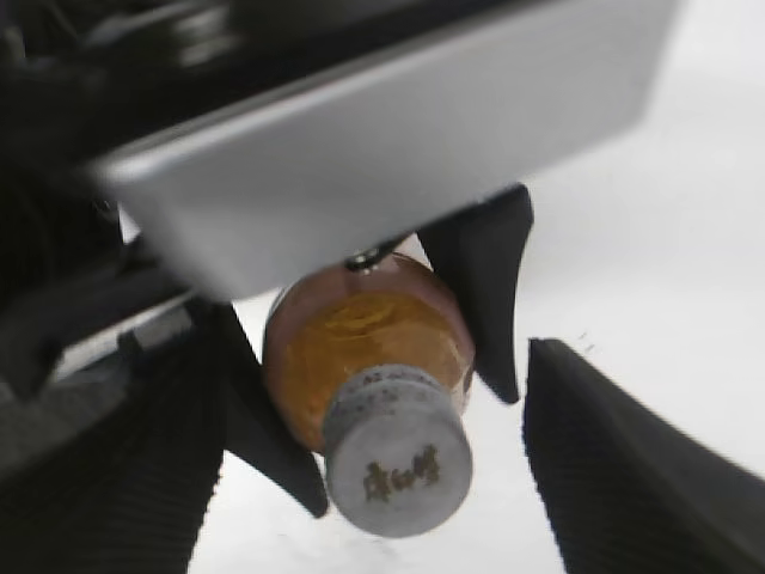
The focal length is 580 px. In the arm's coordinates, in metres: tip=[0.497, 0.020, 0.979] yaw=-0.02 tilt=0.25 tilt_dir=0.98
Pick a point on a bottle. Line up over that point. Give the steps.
Bottle: pixel (371, 352)
Going straight down, the gripper lands at: (379, 387)
Offset right in the image ≈ 0.001 m
Offset up in the image ≈ 0.000 m
Image right, in the arm's axes = (cos(yaw), sin(yaw)) = (cos(-0.02), sin(-0.02)) = (1.000, -0.020)
Image up, in the arm's axes = (-sin(yaw), cos(yaw)) = (0.020, 1.000)
Move = offset right × image right + offset up × image up = 0.001 × (1.000, -0.020) + 0.000 × (0.020, 1.000) = (0.001, 0.000) m
Target = tip + move = (0.497, 0.020) + (0.001, 0.000) = (0.498, 0.020) m
Length of the move = √(0.001² + 0.000²) = 0.001 m
Lined up to begin with (within 0.02 m)? 0.001 < 0.02, so yes
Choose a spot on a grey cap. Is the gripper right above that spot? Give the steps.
Grey cap: pixel (397, 451)
Going straight down, the gripper lands at: (379, 387)
Offset right in the image ≈ 0.002 m
Offset up in the image ≈ -0.009 m
Image right, in the arm's axes = (cos(yaw), sin(yaw)) = (cos(-0.02), sin(-0.02)) = (1.000, -0.020)
Image up, in the arm's axes = (-sin(yaw), cos(yaw)) = (0.020, 1.000)
Move = offset right × image right + offset up × image up = 0.002 × (1.000, -0.020) + (-0.009) × (0.020, 1.000) = (0.002, -0.009) m
Target = tip + move = (0.497, 0.020) + (0.002, -0.009) = (0.499, 0.011) m
Length of the move = √(0.002² + (-0.009)²) = 0.009 m
Lined up (within 0.02 m)? 0.009 < 0.02, so yes
